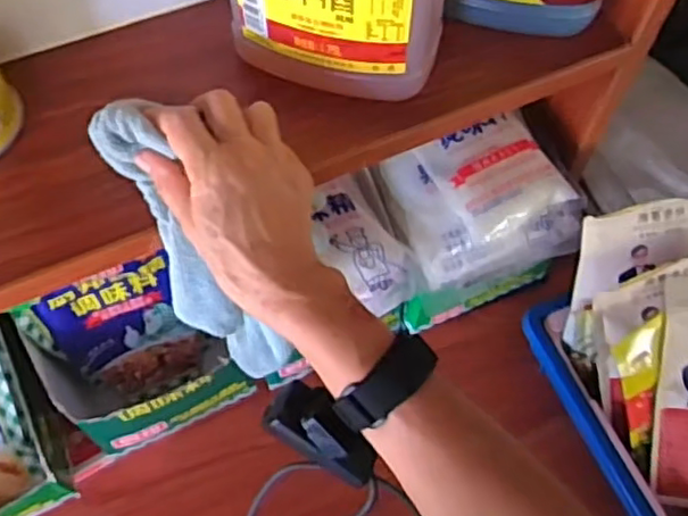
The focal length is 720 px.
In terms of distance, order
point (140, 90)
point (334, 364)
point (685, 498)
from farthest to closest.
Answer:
point (685, 498) > point (140, 90) > point (334, 364)

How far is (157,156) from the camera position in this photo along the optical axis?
42.3cm

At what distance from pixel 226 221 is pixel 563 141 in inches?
14.07

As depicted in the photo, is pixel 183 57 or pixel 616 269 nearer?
pixel 183 57

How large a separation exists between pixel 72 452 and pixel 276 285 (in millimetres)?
355

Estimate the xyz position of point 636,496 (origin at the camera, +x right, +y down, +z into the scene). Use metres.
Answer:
(0.241, 0.196, 0.583)

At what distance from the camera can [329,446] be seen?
0.399 meters

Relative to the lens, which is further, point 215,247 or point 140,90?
point 140,90

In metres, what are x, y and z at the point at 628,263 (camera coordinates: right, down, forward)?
(0.240, 0.004, 0.599)

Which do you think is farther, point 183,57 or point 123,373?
point 123,373

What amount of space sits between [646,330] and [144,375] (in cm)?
42.6

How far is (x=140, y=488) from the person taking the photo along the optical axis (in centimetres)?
64.5

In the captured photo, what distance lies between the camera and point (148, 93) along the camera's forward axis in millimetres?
487

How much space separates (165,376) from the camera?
2.091 ft

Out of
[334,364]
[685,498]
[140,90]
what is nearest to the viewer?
[334,364]

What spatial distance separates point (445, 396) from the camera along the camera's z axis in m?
0.401

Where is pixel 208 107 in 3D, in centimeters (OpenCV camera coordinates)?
(-7.9, -8.9, 42.3)

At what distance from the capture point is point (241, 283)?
0.397 metres

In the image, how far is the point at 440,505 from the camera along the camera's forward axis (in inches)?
15.32

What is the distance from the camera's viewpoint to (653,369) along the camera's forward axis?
57.9 cm

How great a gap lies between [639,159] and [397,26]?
0.418m

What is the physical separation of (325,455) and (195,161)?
0.588 ft

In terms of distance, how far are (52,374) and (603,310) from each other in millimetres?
456
